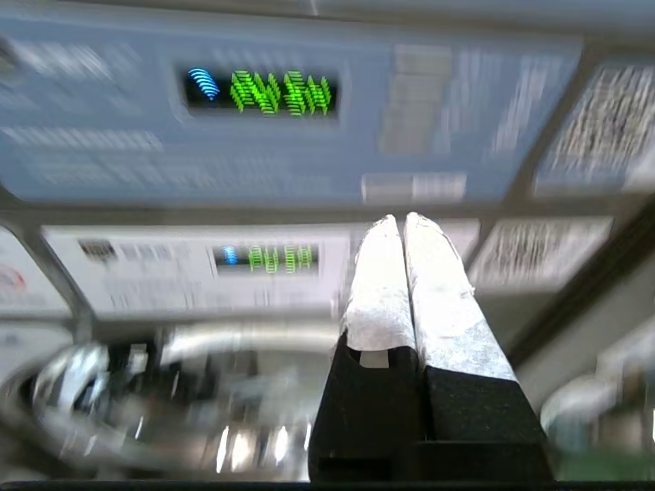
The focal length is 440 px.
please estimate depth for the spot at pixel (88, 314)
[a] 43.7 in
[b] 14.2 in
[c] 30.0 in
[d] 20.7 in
[b] 14.2 in
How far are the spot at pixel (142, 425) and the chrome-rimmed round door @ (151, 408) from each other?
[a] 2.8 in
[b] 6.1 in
[a] 2.8 in
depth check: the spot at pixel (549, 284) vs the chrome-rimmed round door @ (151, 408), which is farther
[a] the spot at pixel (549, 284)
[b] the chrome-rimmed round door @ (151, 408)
[b] the chrome-rimmed round door @ (151, 408)
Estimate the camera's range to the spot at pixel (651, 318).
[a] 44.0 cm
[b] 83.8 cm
[a] 44.0 cm
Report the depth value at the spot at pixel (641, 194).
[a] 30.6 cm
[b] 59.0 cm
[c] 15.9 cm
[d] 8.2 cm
[a] 30.6 cm
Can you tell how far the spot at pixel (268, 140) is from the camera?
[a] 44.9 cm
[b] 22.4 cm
[b] 22.4 cm
